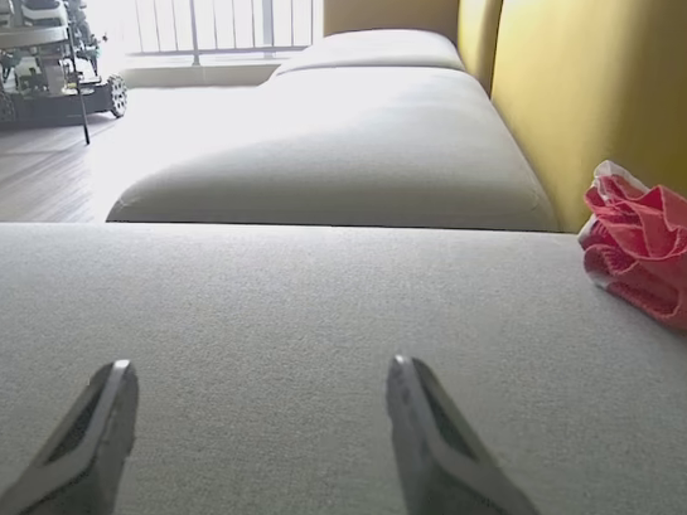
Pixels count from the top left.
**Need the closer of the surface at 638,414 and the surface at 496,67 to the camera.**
The surface at 638,414

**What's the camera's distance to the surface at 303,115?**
1.126 m

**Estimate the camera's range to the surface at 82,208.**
1.884 m

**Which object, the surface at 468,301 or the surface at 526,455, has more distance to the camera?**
The surface at 468,301

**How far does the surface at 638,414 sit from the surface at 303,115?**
0.900 m

